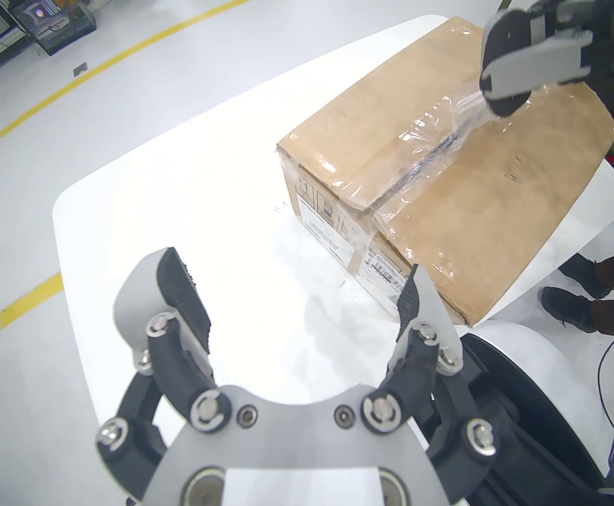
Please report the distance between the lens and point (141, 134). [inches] 50.2 in, roughly.
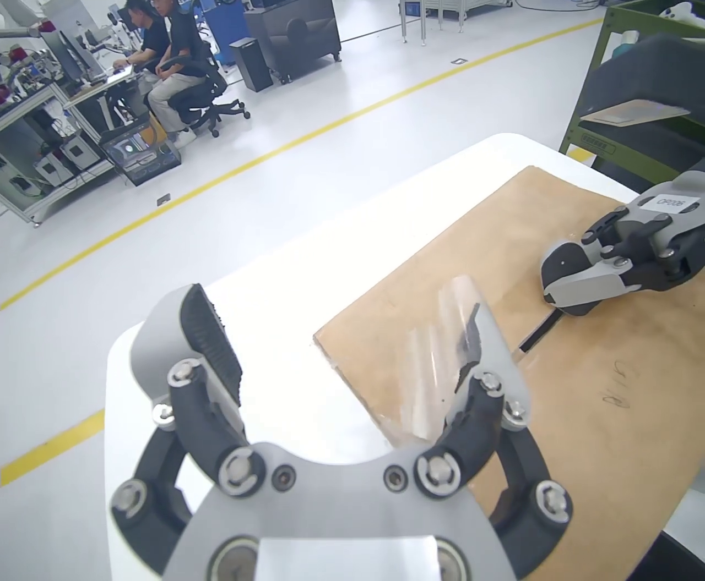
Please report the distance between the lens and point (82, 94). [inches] 77.0 in, roughly.
